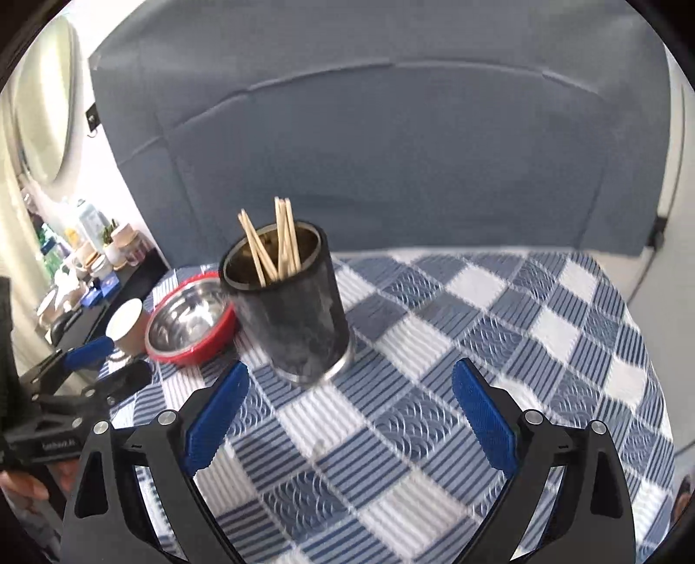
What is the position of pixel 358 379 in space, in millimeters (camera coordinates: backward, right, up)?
(-303, 14, -105)

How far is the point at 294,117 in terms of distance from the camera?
0.312 metres

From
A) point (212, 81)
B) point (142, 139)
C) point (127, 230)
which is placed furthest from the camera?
point (127, 230)

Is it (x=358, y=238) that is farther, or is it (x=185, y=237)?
(x=185, y=237)

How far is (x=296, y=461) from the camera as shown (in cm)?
23.9

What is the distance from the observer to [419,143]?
31.7 cm

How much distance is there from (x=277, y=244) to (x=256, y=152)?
0.187 metres

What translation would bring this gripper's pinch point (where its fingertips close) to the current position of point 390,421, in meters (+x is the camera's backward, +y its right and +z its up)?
(-0.130, 0.046, -0.104)

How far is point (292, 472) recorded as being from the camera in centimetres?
23.0

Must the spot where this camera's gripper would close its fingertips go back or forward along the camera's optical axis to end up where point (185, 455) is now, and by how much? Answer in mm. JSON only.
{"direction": "back", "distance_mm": 71}

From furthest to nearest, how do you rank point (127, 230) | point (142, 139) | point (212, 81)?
1. point (127, 230)
2. point (142, 139)
3. point (212, 81)

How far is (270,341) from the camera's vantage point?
24.7 cm

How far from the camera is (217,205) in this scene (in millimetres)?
432

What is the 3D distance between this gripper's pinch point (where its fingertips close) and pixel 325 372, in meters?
0.184

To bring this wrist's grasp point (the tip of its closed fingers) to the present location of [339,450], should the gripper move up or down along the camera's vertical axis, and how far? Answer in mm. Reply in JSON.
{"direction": "down", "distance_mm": 131}

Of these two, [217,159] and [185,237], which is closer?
[217,159]

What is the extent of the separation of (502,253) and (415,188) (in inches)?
7.70

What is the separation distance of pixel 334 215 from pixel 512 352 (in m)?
0.334

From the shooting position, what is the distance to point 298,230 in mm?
269

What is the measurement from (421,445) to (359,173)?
36.0 cm

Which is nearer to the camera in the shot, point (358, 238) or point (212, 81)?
point (212, 81)

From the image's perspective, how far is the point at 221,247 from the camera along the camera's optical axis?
50.4cm

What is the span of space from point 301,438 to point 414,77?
45.5 cm

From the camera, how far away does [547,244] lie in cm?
38.3

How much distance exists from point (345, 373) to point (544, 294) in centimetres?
32.5

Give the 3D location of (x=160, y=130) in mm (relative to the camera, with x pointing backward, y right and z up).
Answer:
(-323, -330, 285)

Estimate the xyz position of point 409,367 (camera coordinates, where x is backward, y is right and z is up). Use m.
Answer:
(-0.304, 0.076, -0.092)
